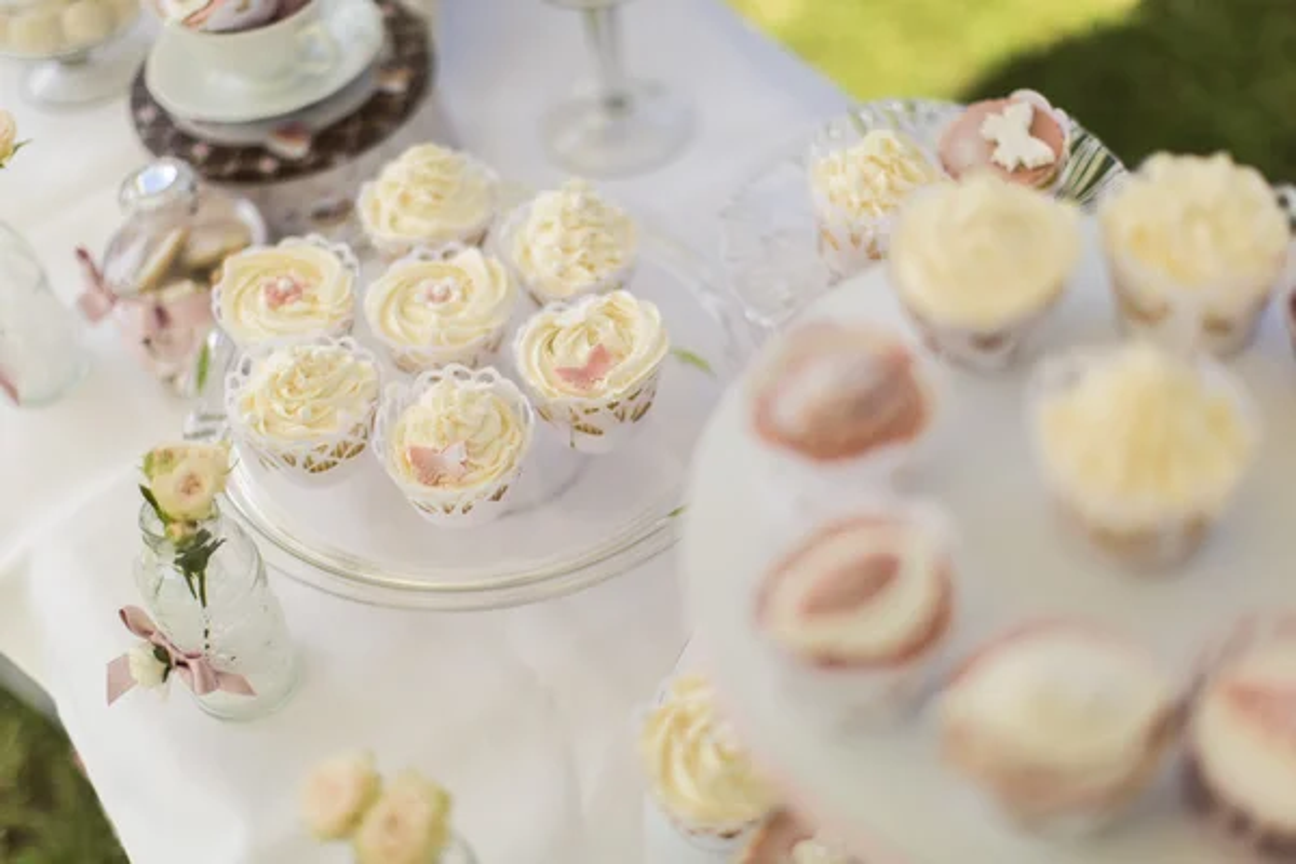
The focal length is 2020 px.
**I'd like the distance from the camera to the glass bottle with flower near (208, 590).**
about 88.9 centimetres

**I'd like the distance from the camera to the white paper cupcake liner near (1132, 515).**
about 66.9 centimetres

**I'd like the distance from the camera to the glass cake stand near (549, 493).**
about 96.4 centimetres

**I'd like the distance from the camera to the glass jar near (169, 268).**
about 106.4 centimetres

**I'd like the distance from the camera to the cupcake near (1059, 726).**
about 65.0 centimetres

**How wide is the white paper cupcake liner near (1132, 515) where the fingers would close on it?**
about 7.2 centimetres

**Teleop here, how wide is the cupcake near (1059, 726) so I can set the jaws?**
about 6.8 centimetres

